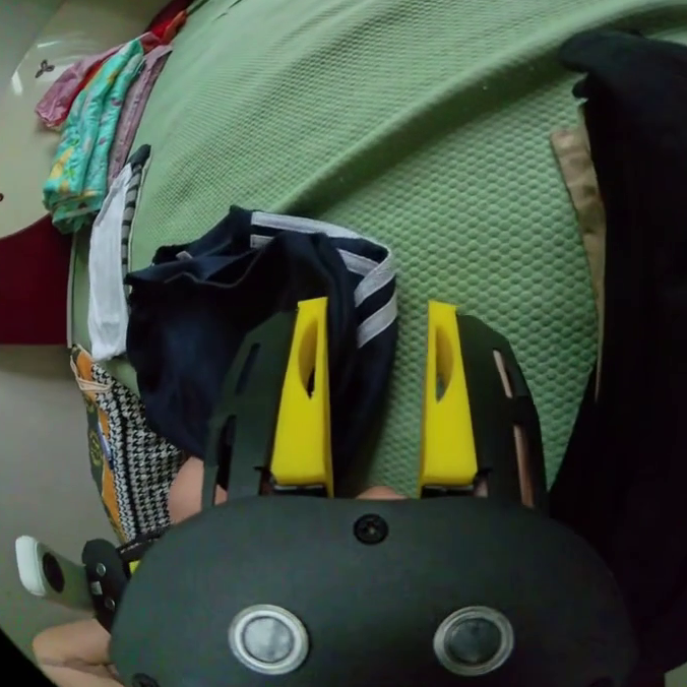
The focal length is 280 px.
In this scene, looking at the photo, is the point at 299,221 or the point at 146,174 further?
the point at 146,174

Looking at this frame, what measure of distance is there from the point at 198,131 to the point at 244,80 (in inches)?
3.90

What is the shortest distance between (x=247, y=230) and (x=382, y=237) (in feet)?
0.381

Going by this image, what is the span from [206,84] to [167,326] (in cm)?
39.0

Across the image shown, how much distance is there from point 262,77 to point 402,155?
249 mm

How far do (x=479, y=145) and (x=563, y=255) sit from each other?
0.088 meters

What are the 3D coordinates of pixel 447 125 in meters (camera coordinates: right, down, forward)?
(0.066, -0.145, 0.145)

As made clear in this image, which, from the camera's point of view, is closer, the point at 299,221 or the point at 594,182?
the point at 594,182

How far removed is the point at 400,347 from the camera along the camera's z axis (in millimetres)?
186

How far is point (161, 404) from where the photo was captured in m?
0.393

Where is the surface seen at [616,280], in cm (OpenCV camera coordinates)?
(10.4, -2.1, 7.4)

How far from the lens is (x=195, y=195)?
315mm

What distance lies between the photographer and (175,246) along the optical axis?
0.315m

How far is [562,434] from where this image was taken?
13.2cm

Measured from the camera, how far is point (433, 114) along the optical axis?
5.60 inches

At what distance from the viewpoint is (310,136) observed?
0.216 meters

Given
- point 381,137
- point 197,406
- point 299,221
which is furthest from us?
point 197,406

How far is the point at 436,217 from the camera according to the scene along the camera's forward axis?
16.2cm

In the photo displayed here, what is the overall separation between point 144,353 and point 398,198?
1.351ft

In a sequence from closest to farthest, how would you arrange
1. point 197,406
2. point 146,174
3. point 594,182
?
point 594,182 → point 197,406 → point 146,174

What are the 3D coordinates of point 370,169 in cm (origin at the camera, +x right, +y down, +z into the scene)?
(1.7, -12.5, 18.0)

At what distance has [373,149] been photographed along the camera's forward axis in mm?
171
